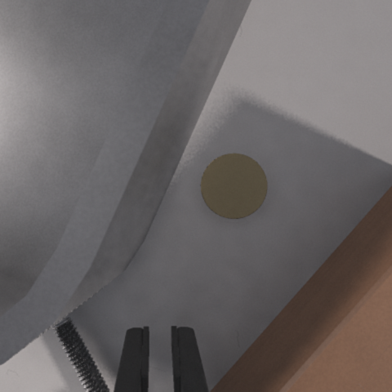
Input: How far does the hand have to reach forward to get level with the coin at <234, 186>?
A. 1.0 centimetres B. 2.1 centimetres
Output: B
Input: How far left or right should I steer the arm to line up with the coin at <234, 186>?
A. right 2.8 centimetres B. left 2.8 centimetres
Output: A
